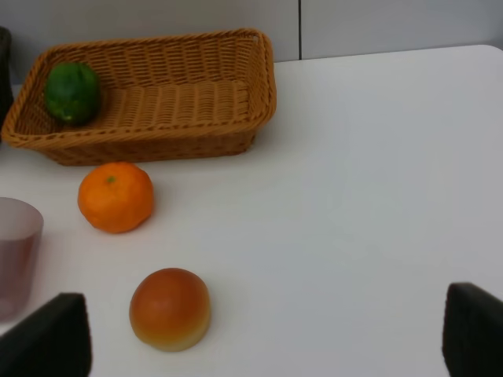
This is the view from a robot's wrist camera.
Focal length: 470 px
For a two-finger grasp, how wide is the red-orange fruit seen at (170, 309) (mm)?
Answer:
Best guess: 65 mm.
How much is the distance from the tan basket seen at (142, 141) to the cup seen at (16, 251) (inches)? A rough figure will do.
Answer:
6 in
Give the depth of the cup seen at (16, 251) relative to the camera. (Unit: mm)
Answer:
It's 427 mm away.
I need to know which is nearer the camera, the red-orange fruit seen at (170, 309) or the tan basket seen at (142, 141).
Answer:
The red-orange fruit is closer.
